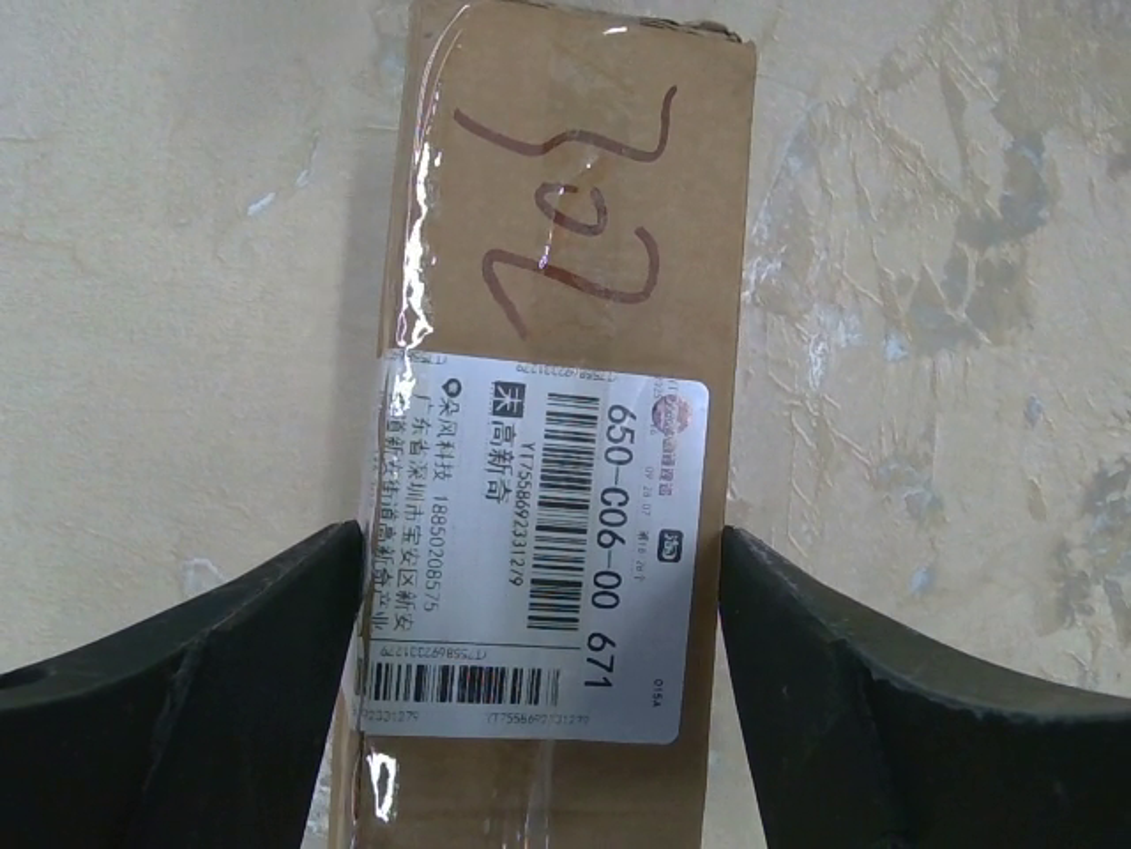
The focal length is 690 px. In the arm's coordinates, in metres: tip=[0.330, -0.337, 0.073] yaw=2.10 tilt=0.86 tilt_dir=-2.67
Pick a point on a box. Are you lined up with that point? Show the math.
Box: at (568, 243)
Going straight down, the gripper lands at: (538, 544)
Error right in the image ≈ 0.005 m
Error up in the image ≈ 0.062 m
Image right, in the arm's axes = (cos(yaw), sin(yaw)) = (cos(2.10), sin(2.10)) = (-0.505, 0.863)
Image up, in the arm's axes = (-sin(yaw), cos(yaw)) = (-0.863, -0.505)
Move = error right * image right + error up * image up = 0.005 * (-0.505, 0.863) + 0.062 * (-0.863, -0.505) = (-0.056, -0.027) m
Target = tip + move = (0.330, -0.337) + (-0.056, -0.027) = (0.274, -0.364) m
Distance to move = sqrt((-0.056)^2 + (-0.027)^2) = 0.062 m
Lined up (within 0.02 m)? 0.062 >= 0.02, so no
